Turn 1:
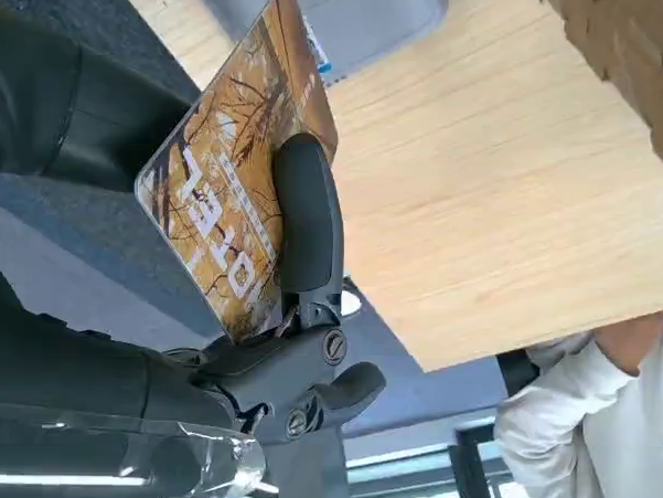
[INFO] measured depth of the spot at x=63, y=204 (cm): 123
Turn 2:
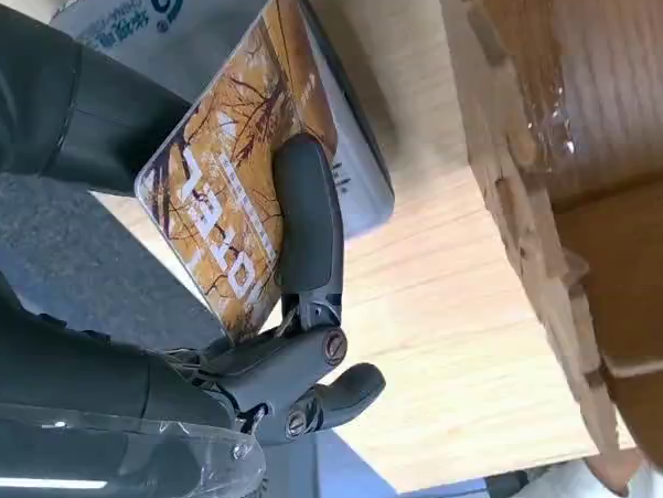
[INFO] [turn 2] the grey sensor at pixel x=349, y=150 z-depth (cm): 17
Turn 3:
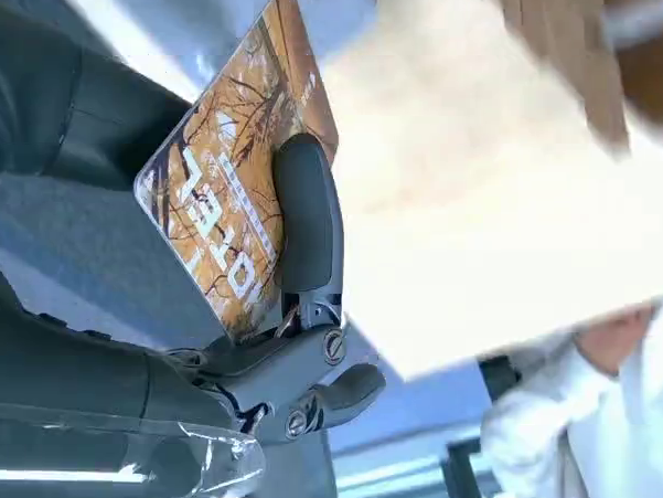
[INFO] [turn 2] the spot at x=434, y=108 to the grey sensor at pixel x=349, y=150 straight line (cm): 5
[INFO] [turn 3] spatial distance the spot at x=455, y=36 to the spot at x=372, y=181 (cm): 10
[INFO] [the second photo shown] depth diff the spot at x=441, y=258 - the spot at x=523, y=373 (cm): -11
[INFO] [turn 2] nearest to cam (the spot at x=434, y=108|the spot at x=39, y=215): spot at x=434, y=108
